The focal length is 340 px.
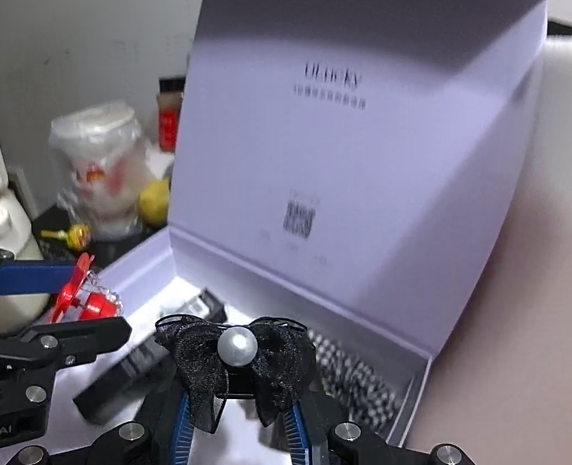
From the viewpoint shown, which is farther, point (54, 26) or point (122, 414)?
point (54, 26)

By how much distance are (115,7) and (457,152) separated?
20.36 inches

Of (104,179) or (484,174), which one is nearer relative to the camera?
(484,174)

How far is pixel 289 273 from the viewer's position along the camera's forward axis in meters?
0.224

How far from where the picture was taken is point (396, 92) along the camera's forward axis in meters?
0.166

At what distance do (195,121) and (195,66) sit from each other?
0.042m

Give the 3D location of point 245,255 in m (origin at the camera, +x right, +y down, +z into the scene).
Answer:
(-0.028, 0.016, 0.239)

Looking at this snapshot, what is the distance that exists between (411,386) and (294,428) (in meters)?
0.145

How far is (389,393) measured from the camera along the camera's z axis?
192 mm

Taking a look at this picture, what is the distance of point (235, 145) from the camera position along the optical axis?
22.1 cm

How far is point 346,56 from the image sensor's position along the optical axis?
17.4cm

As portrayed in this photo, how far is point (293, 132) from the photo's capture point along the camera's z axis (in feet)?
0.655

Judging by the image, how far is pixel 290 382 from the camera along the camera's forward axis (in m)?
0.088

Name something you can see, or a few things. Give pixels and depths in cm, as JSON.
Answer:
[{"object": "white box", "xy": [357, 131], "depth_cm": 18.1}, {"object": "black bow", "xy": [238, 363], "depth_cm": 8.8}]

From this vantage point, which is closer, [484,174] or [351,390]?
[484,174]

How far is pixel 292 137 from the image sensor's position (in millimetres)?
201

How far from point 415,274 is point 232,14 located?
0.667 ft

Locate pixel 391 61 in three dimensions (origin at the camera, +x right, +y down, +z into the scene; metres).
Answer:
(0.059, -0.093, 0.163)
